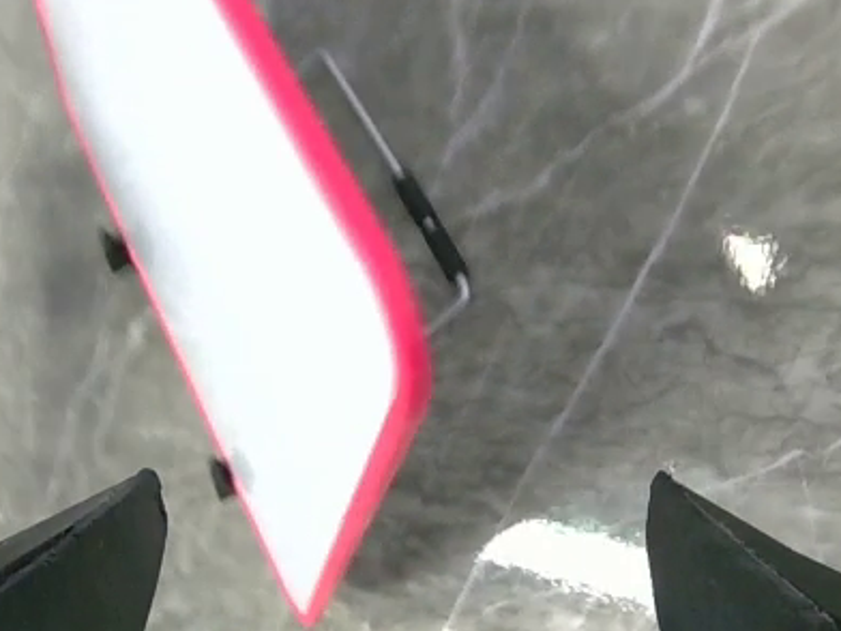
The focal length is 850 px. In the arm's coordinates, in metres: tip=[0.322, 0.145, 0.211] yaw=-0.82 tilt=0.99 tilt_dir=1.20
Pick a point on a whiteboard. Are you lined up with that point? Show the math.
Whiteboard: pixel (264, 254)
Where the gripper would land if it went straight down: (723, 434)
Gap right in the image ≈ -0.069 m
Gap up in the image ≈ 0.054 m
Image right, in the arm's axes = (cos(yaw), sin(yaw)) = (cos(-0.82), sin(-0.82)) = (0.682, -0.731)
Image up, in the arm's axes = (-sin(yaw), cos(yaw)) = (0.731, 0.682)
Move = gap right × image right + gap up × image up = -0.069 × (0.682, -0.731) + 0.054 × (0.731, 0.682) = (-0.008, 0.087) m
Goal = tip + move = (0.322, 0.145) + (-0.008, 0.087) = (0.314, 0.232) m
Length of the move = √((-0.008)² + 0.087²) = 0.087 m
Lined up (within 0.02 m)? 0.087 ≥ 0.02, so no
